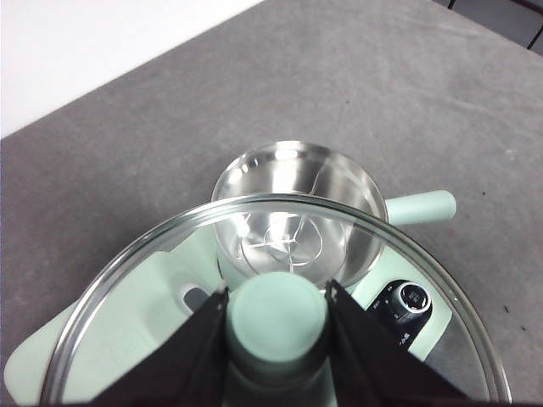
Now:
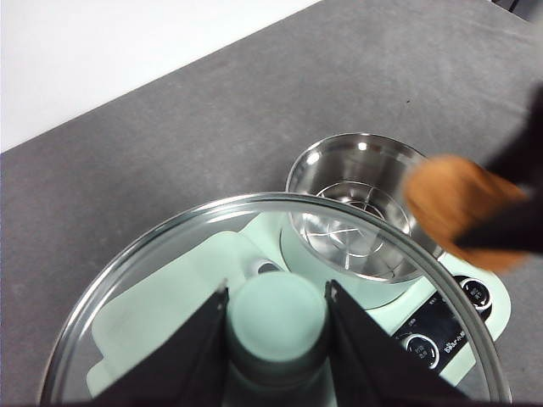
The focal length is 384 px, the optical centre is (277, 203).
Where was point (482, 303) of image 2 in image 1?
[422, 306]
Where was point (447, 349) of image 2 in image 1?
hidden
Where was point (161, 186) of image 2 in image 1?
[91, 209]
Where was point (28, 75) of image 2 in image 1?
out of view
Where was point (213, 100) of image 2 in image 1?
[146, 113]
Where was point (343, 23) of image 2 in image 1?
[279, 26]
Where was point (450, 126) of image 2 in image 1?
[390, 124]
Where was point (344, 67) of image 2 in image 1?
[282, 71]
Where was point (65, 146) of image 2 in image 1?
out of view
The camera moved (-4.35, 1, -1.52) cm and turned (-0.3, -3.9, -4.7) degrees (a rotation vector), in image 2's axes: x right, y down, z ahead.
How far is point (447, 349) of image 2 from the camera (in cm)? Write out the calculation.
In image 1: hidden, so can't triangulate
Depth: about 36.6 cm
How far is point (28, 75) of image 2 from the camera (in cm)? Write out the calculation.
In image 1: out of view, so can't triangulate
Depth: about 48.4 cm
